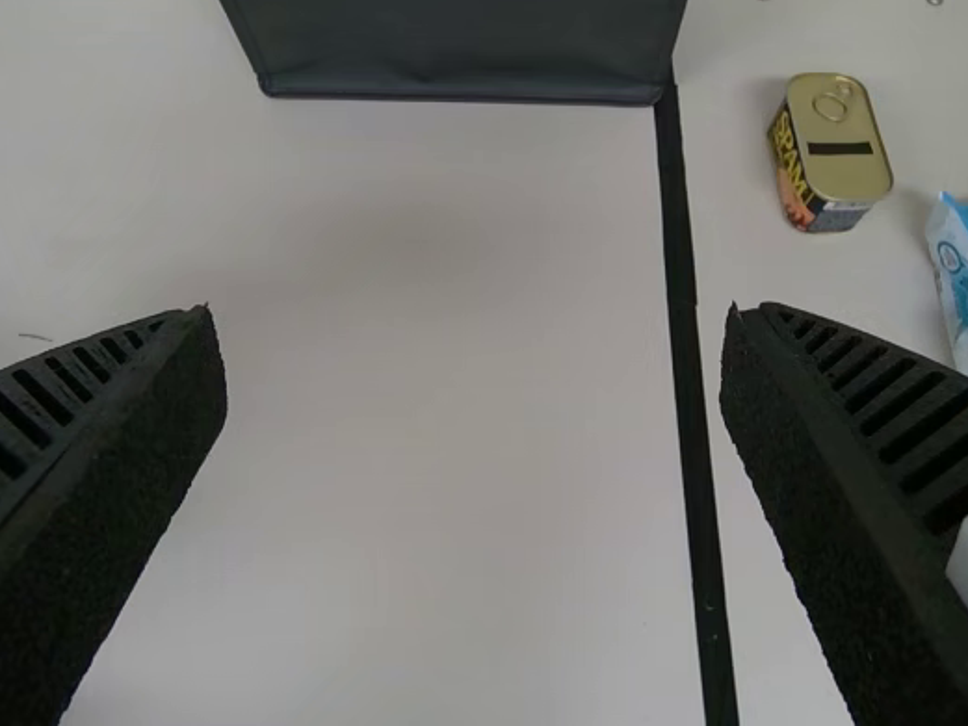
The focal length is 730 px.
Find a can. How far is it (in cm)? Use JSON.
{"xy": [827, 145], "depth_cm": 47.1}
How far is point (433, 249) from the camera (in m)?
0.488
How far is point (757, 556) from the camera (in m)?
0.409
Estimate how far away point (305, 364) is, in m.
0.454
